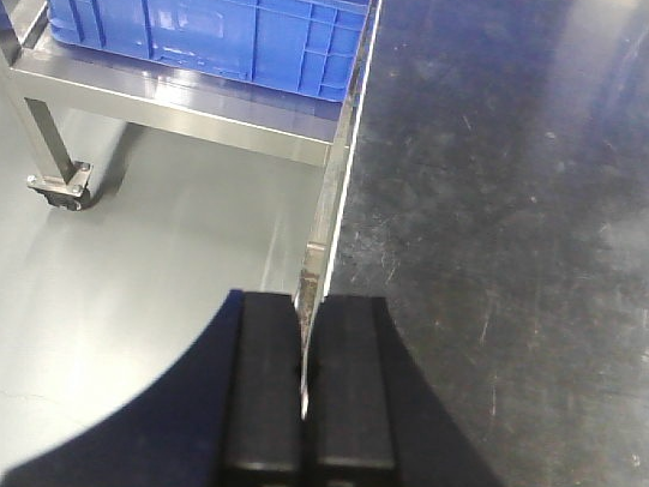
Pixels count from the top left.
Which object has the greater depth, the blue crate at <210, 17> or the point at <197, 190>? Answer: Out of the blue crate at <210, 17> and the point at <197, 190>, the one further from the camera is the point at <197, 190>.
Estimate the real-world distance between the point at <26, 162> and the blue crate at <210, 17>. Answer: Between the point at <26, 162> and the blue crate at <210, 17>, the distance is 65.1 centimeters.
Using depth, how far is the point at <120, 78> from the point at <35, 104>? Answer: The vector from the point at <120, 78> to the point at <35, 104> has a length of 16.2 centimeters.
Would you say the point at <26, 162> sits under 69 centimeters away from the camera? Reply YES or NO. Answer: NO
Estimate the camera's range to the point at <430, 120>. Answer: From where the picture was taken, the point at <430, 120> is about 27.9 centimeters away.
